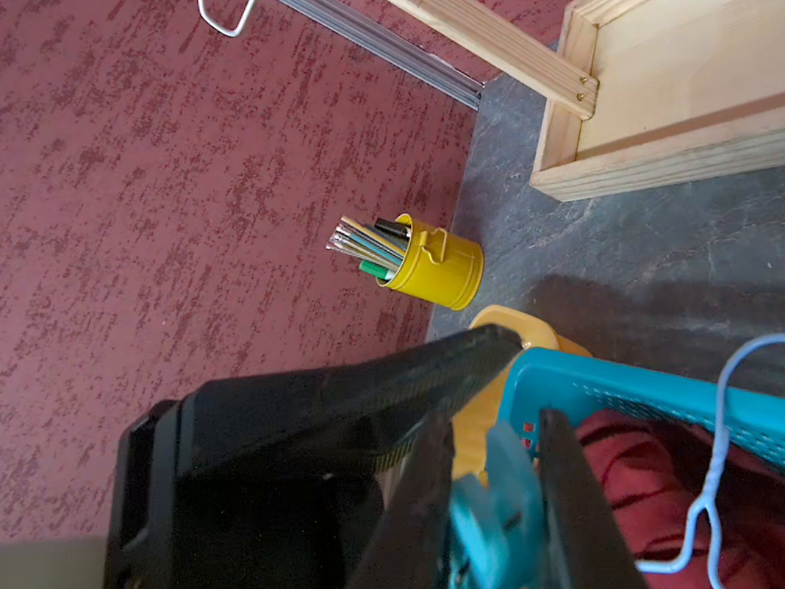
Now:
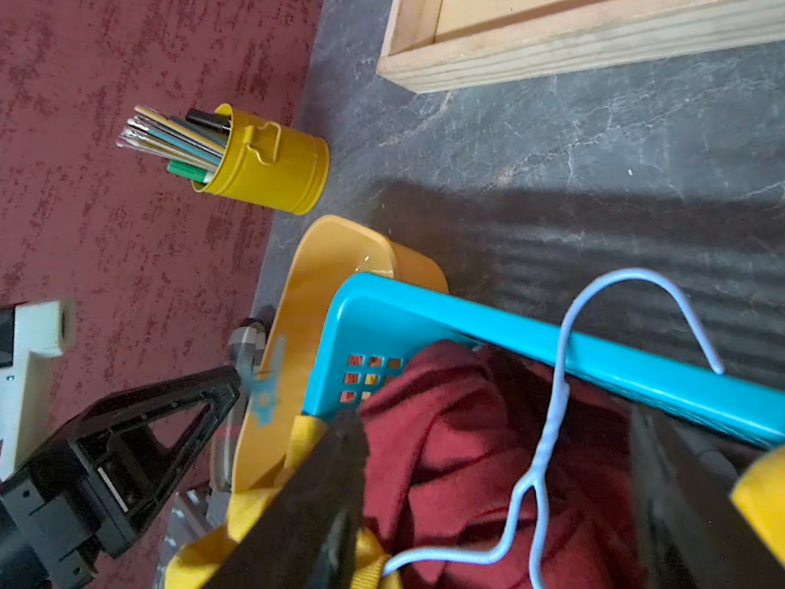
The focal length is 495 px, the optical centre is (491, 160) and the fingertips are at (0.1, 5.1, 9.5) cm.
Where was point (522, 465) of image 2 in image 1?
[692, 497]
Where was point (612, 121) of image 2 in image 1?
[748, 220]
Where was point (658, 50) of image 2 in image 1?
out of view
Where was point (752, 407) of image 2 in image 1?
out of view
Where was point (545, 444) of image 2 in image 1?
[713, 474]
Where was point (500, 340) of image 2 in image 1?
[662, 401]
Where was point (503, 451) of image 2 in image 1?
[674, 490]
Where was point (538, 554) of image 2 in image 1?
[716, 570]
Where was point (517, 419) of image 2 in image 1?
[682, 475]
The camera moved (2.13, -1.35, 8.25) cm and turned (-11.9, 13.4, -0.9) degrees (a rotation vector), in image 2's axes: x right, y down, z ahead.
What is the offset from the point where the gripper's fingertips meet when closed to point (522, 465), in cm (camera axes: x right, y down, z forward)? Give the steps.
Same point in image 1: (692, 497)
Lens distortion: small
With the camera's turn undone = (692, 497) rotated by (11.9, -13.4, 0.9) degrees = (549, 351)
Shift in y = 351 - 465 = -114 px
Pixels from centre = 351 - 160 = 191 px
Depth = (focal length * move down - pixels from centre * move ahead) / shift = (495 * (-1.35) - 191 * 8.25) / (-114) = (-668.25 - 1575.75) / (-114) = -2244 / (-114) = 19.7 cm
Right of the camera ≈ 1.2 cm
Down from the camera ≈ 11.3 cm
Offset = (right, down, depth) - fingertips = (1.2, 11.3, 19.7) - (0.1, 5.1, 9.5) = (1.1, 6.2, 10.2) cm
Between the fingers? no
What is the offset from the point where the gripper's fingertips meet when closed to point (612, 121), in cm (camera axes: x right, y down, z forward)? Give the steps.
Same point in image 1: (748, 220)
Lens distortion: small
With the camera's turn undone = (748, 220) rotated by (11.9, -13.4, 0.9) degrees = (614, 118)
Shift in y = 118 - 121 = -3 px, too small to triangulate
Estimated depth ≈ 33.7 cm
Right of the camera ≈ 8.3 cm
Down from the camera ≈ -2.4 cm
Offset = (right, down, depth) - fingertips = (8.3, -2.4, 33.7) - (0.1, 5.1, 9.5) = (8.2, -7.5, 24.2) cm
Between the fingers? no
